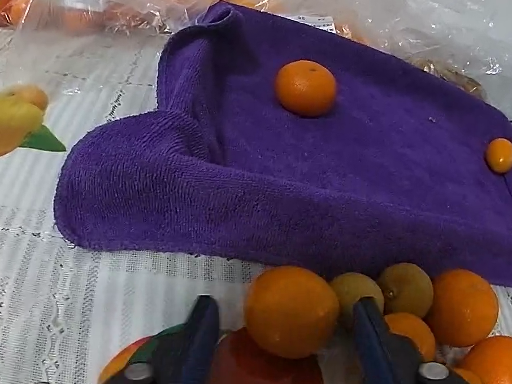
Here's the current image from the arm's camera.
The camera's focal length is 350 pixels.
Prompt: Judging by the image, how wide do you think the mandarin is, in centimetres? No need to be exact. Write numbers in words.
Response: Four centimetres.

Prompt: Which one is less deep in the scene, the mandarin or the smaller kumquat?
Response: The mandarin.

